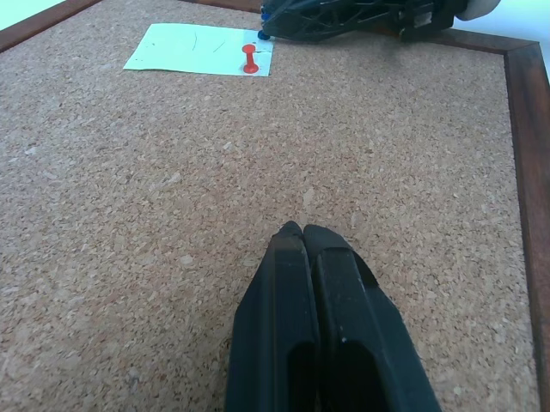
please estimate depth for the surface at [403, 199]
Measure in centimeters. Leave out the unit. -> 11.9
Straight-line distance, the surface at [403, 199] to the surface at [287, 202], in centimeters? Leave out the unit. -> 4.1
Depth reading at the surface at [491, 198], in centimeters? Leave out the unit. -> 12.0
How far away does the surface at [151, 211] sit from the point where this was shot, in centimeters? Leave out the unit. -> 11.4
Which one is closer up, the surface at [226, 242] or the surface at [194, 79]? -> surface at [226, 242]
Estimate the camera's range to the surface at [287, 202]. Measure in centimeters. Leave out the unit. -> 11.8
Give me the range from the camera to the surface at [26, 335]. Measure in centimeters. Leave out the unit. -> 8.8
